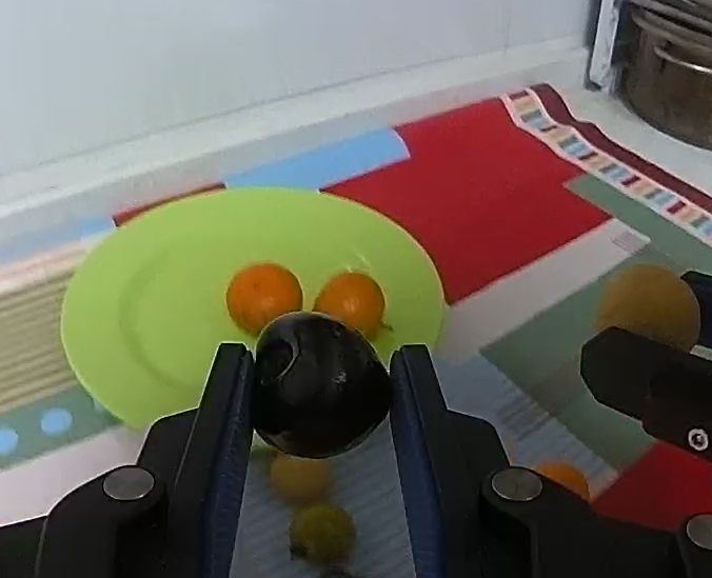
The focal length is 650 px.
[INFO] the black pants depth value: Not in frame.
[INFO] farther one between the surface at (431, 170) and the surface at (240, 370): The surface at (431, 170).
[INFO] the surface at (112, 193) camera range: 420 mm.
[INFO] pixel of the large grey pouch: Large grey pouch not visible.
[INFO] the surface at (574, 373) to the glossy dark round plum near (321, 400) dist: 274 mm.
